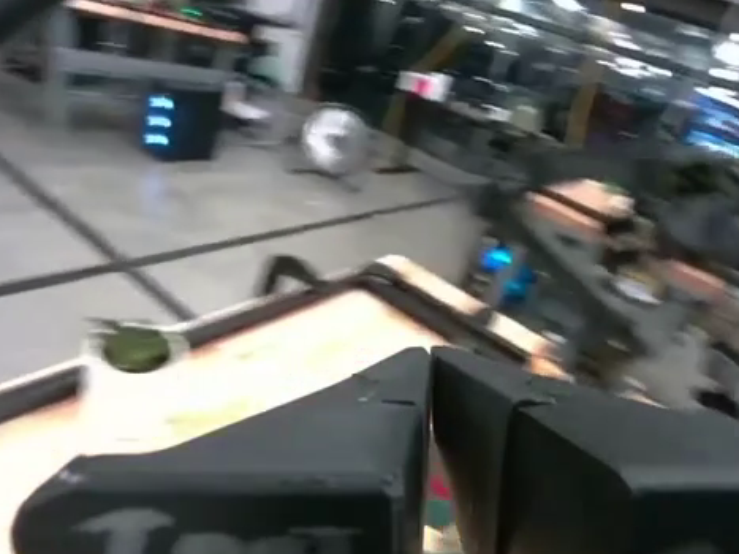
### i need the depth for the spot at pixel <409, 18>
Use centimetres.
462 cm

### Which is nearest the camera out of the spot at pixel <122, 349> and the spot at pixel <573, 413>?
the spot at pixel <573, 413>

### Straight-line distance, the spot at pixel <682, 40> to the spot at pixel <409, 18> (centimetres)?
226 cm

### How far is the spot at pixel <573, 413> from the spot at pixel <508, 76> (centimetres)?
492 cm

